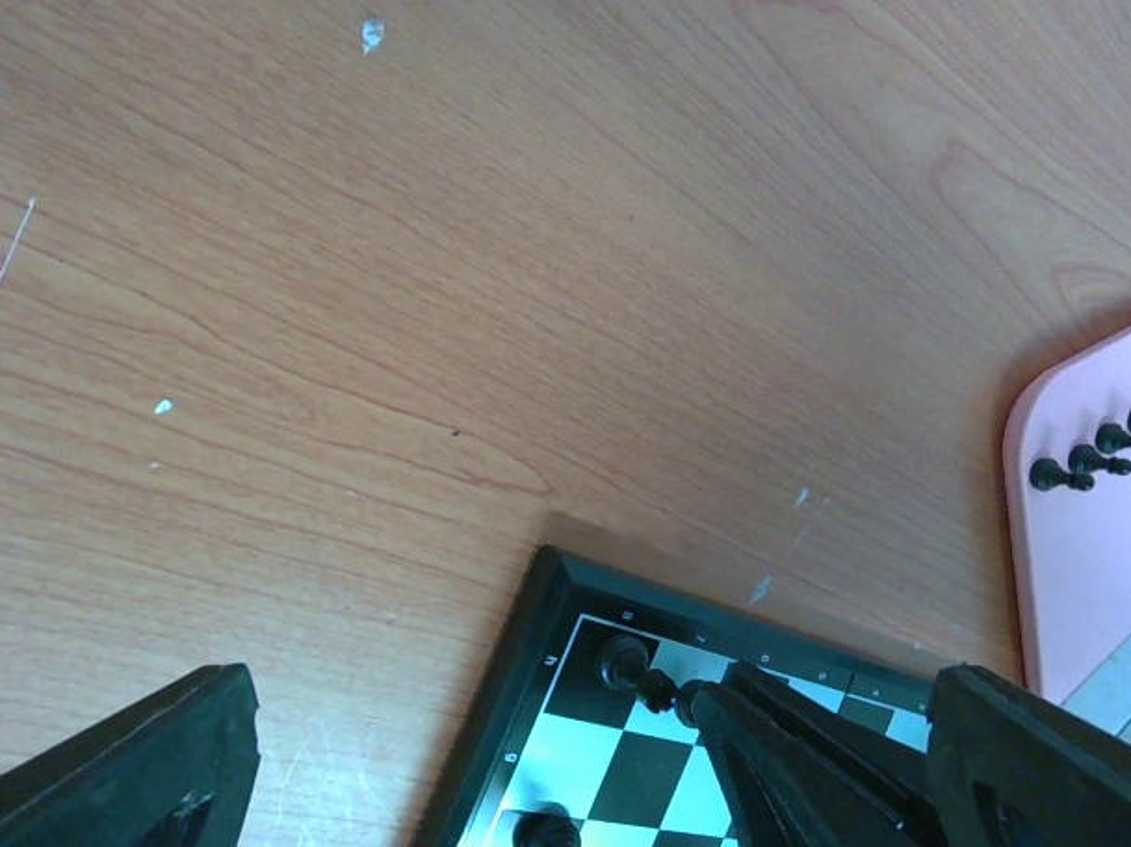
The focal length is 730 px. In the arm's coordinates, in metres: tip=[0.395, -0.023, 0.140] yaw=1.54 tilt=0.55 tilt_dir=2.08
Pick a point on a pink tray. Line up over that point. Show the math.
Pink tray: pixel (1100, 556)
Where the gripper would land: (385, 506)
Error right in the image ≈ 0.361 m
Error up in the image ≈ -0.066 m
Image right, in the arm's axes = (cos(yaw), sin(yaw)) = (cos(1.54), sin(1.54)) = (0.031, 1.000)
Image up, in the arm's axes = (-sin(yaw), cos(yaw)) = (-1.000, 0.031)
Move = error right * image right + error up * image up = 0.361 * (0.031, 1.000) + (-0.066) * (-1.000, 0.031) = (0.077, 0.359) m
Goal = tip + move = (0.395, -0.023) + (0.077, 0.359) = (0.472, 0.336) m
Distance to move = sqrt(0.077^2 + 0.359^2) = 0.367 m
Lined up to begin with (within 0.02 m)? 0.367 >= 0.02, so no
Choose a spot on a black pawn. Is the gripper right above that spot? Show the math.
Black pawn: pixel (1111, 437)
Where the gripper would land: (385, 506)
Error right in the image ≈ 0.341 m
Error up in the image ≈ -0.001 m
Image right, in the arm's axes = (cos(yaw), sin(yaw)) = (cos(1.54), sin(1.54)) = (0.031, 1.000)
Image up, in the arm's axes = (-sin(yaw), cos(yaw)) = (-1.000, 0.031)
Move = error right * image right + error up * image up = 0.341 * (0.031, 1.000) + (-0.001) * (-1.000, 0.031) = (0.012, 0.341) m
Goal = tip + move = (0.395, -0.023) + (0.012, 0.341) = (0.407, 0.318) m
Distance to move = sqrt(0.012^2 + 0.341^2) = 0.341 m
Lined up (within 0.02 m)? 0.341 >= 0.02, so no
